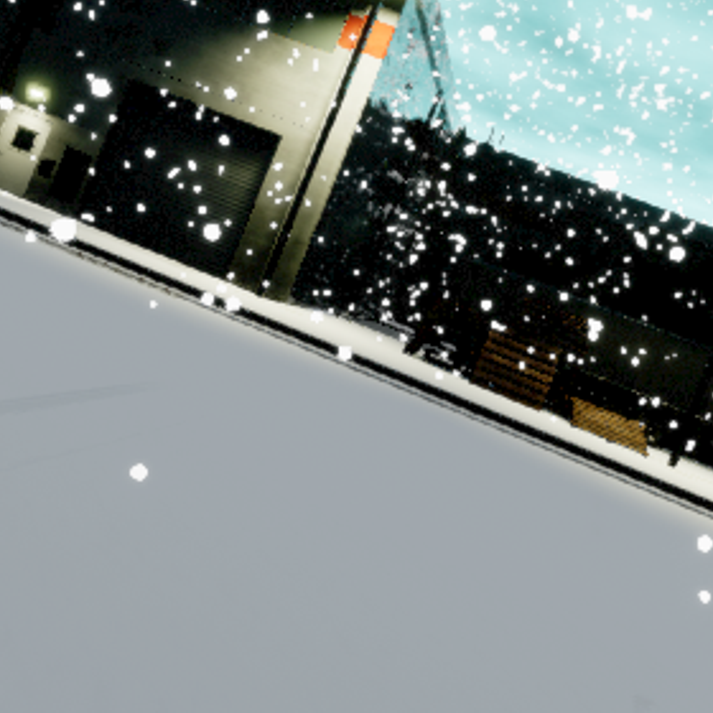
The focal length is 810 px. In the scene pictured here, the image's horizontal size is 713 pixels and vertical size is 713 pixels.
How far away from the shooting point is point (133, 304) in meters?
13.0

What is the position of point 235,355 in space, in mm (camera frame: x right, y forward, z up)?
(-1717, 11981, 71)

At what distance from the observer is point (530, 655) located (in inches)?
192

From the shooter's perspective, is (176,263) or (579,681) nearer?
(579,681)

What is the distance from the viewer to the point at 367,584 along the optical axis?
16.4ft

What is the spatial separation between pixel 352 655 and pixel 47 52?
2488 cm

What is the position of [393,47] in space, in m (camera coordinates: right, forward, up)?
(1.12, 22.97, 9.07)

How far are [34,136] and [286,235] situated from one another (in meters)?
9.24

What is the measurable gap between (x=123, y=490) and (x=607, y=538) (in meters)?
6.16

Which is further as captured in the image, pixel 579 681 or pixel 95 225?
pixel 95 225

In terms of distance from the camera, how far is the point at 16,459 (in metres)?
4.78

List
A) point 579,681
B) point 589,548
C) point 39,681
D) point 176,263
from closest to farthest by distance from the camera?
point 39,681 < point 579,681 < point 589,548 < point 176,263

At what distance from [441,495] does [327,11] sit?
18.8m

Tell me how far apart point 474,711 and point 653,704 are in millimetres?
1564

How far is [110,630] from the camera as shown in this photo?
135 inches

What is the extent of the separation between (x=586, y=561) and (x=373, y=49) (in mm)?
18247

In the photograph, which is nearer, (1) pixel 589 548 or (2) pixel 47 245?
(1) pixel 589 548

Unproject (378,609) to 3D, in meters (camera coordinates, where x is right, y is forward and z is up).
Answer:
(0.14, 4.67, -1.38)

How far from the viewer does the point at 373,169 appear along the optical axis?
1090 inches

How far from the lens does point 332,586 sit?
472cm

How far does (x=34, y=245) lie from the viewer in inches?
617

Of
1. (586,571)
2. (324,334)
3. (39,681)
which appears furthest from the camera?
(324,334)

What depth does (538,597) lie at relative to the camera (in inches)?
239
